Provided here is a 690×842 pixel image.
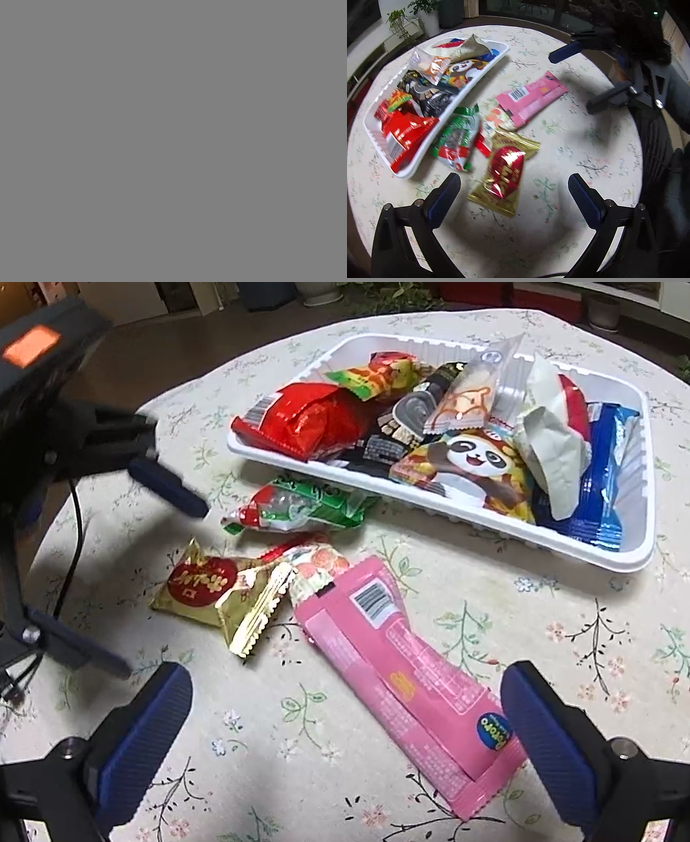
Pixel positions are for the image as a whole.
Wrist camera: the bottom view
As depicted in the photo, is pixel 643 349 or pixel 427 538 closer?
pixel 427 538

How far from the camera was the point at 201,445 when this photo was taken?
318 mm

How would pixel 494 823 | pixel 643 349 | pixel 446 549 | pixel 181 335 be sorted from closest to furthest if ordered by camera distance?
pixel 494 823
pixel 446 549
pixel 643 349
pixel 181 335

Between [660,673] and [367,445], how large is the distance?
8.40 inches

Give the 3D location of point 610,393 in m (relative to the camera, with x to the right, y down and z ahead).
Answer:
(0.209, -0.131, 0.241)

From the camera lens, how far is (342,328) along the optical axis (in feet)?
1.416

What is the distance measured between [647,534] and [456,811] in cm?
15.1

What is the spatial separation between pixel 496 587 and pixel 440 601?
30 millimetres

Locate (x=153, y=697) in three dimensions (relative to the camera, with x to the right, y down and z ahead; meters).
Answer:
(-0.047, 0.034, 0.087)

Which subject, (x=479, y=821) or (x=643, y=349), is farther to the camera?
(x=643, y=349)

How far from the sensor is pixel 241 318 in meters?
2.130

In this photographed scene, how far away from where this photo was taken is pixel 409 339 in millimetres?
315

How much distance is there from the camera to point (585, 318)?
1.372 m

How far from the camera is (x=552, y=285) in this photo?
1336 millimetres

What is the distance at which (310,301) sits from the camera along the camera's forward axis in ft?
6.392

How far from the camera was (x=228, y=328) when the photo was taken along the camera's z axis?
208.5cm

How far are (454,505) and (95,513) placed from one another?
0.288 m
